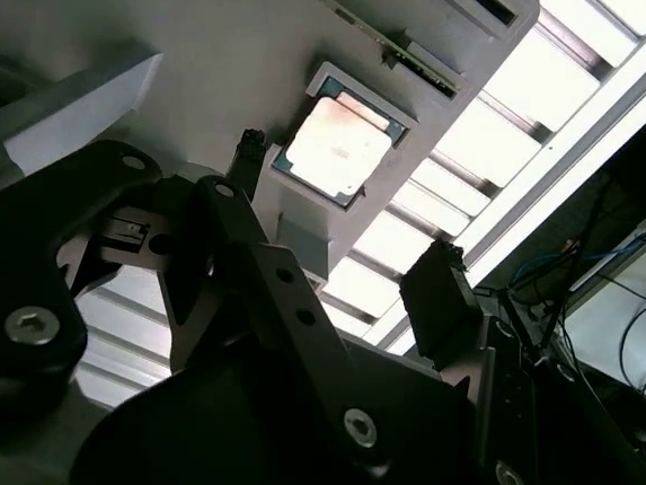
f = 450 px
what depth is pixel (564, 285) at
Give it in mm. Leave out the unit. 1080
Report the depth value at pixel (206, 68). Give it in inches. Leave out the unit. 9
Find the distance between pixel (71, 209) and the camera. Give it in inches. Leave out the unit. 3
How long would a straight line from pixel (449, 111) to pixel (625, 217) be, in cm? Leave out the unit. 121
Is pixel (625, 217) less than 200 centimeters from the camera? yes
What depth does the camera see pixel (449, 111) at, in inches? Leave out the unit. 9
